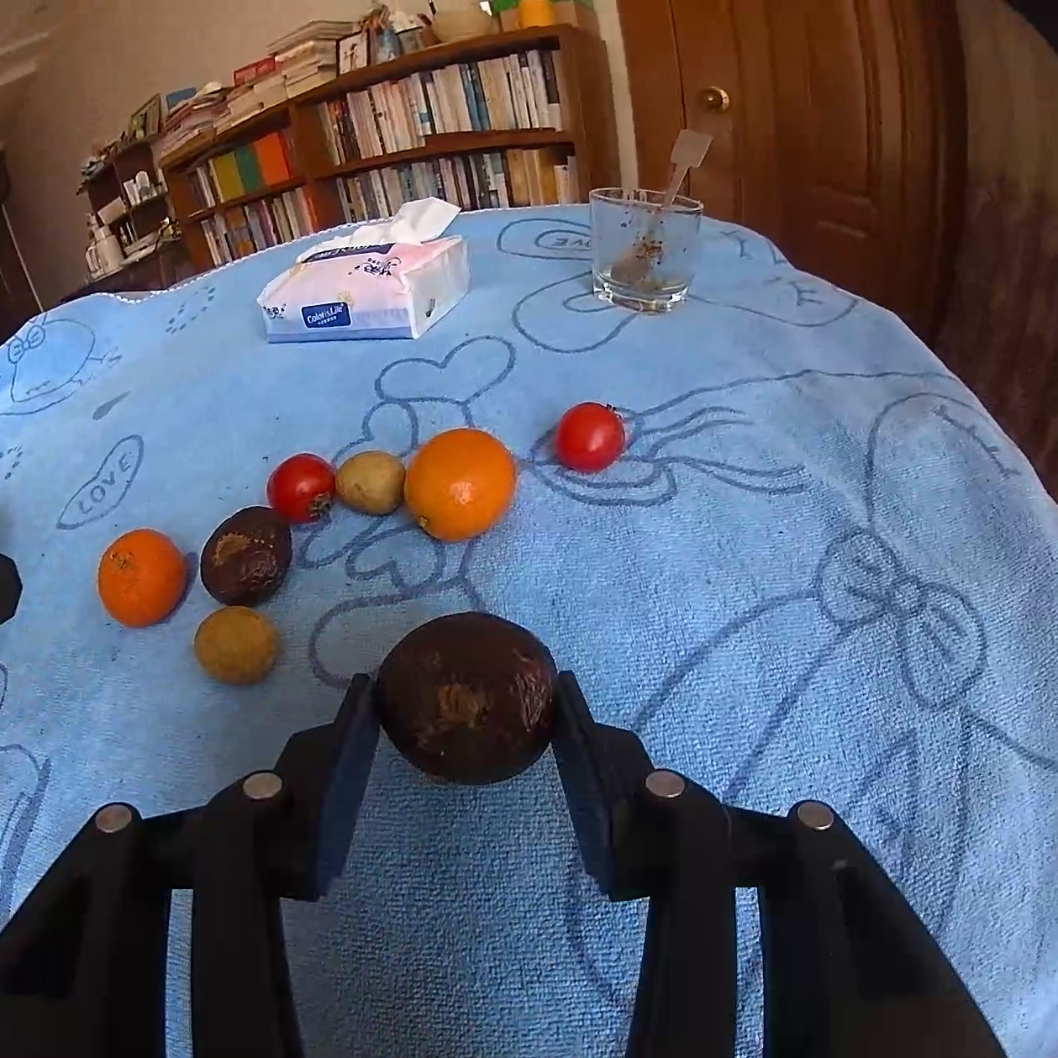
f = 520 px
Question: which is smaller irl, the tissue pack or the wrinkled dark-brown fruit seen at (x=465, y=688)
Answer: wrinkled dark-brown fruit

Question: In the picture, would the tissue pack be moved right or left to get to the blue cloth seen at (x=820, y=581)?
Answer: right

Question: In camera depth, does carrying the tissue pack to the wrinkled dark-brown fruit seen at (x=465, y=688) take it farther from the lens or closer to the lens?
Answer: closer

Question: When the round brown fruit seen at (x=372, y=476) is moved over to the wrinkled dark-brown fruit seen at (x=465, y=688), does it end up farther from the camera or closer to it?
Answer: closer

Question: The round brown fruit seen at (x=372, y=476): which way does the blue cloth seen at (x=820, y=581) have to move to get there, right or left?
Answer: left

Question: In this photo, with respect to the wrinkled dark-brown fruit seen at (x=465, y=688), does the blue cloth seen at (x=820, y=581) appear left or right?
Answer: right

